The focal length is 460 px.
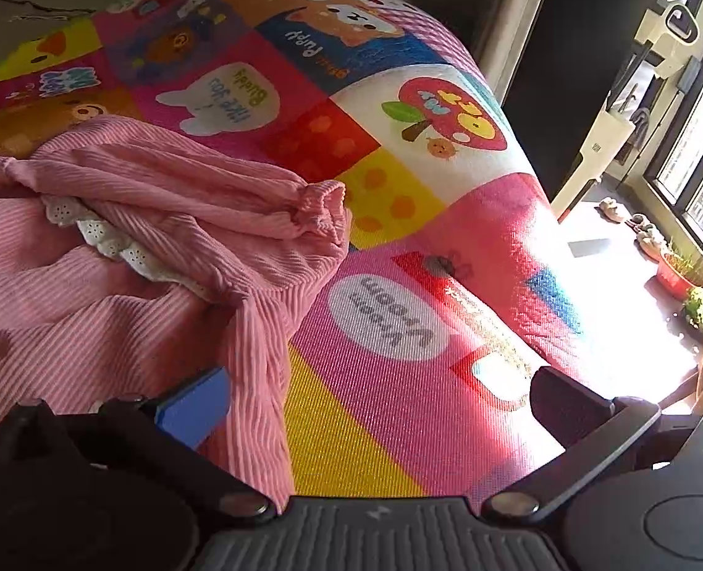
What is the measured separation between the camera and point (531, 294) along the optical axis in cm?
35.3

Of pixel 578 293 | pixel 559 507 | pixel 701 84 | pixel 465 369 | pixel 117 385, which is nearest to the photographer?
pixel 559 507

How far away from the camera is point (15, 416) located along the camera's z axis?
0.243ft

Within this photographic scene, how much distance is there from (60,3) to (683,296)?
288.5 centimetres

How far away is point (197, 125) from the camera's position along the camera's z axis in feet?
1.538

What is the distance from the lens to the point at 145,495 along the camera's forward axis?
0.185 ft

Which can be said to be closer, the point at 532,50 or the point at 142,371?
the point at 142,371

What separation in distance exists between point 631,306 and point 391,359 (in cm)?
186.9

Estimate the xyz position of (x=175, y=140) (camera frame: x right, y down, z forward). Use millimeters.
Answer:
(-149, -119, 354)

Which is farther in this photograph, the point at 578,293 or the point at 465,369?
the point at 578,293

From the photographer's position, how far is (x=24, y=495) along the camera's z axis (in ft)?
0.163

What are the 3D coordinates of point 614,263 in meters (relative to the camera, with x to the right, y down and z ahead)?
(1.283, -0.095, 1.992)

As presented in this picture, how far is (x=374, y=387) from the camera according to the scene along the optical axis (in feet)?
0.837

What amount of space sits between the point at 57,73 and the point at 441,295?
645 mm

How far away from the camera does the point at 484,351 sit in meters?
0.298

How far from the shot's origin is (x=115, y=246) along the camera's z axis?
10.06 inches

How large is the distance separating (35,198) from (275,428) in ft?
0.786

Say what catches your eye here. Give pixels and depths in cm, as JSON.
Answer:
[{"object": "gathered cuff", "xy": [321, 204], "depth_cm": 30.3}]
